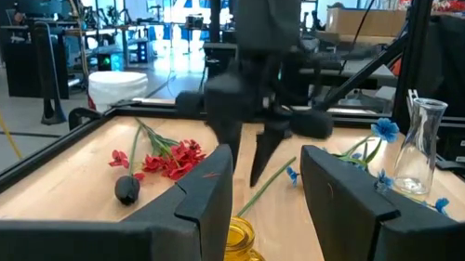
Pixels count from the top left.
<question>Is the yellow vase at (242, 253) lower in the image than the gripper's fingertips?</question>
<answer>Yes.</answer>
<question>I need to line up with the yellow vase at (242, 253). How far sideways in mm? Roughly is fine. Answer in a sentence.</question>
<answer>To line the gripper up with the yellow vase at (242, 253), it needs to move 9 mm to the left.</answer>
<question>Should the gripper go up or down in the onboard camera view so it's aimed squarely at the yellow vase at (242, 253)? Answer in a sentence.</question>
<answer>To be aimed dead at the yellow vase at (242, 253), I should move in my camera view down.</answer>
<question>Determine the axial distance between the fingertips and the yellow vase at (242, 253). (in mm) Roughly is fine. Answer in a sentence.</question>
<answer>To be level with the yellow vase at (242, 253), the gripper must still advance 46 mm.</answer>
